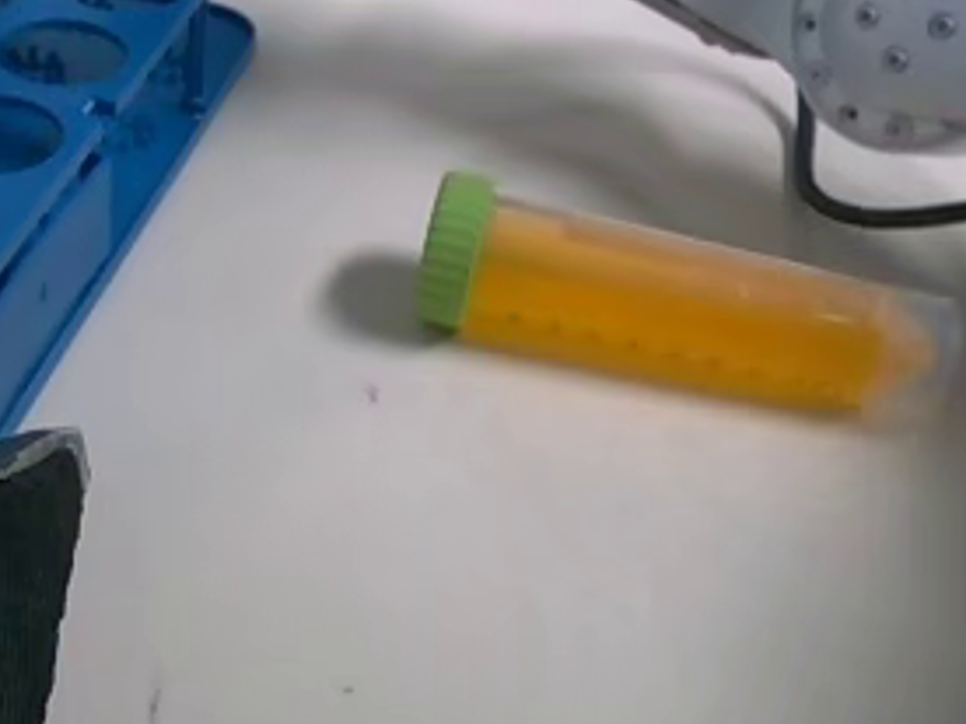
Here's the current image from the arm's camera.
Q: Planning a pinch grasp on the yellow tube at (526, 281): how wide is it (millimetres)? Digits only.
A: 30
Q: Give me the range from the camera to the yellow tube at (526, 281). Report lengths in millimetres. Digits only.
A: 293
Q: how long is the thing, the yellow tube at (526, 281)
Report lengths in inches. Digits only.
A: 4.7
